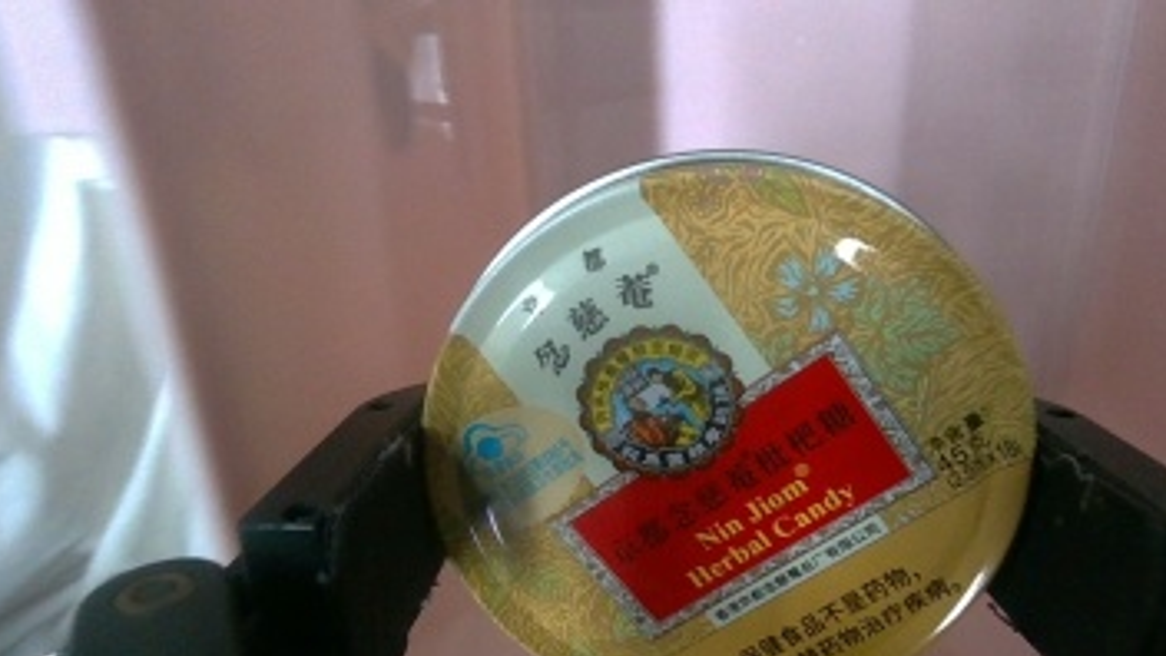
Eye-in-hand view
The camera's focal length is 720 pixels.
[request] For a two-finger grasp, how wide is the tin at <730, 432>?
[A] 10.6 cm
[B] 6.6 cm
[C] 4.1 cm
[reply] B
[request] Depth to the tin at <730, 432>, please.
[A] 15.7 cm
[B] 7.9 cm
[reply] B
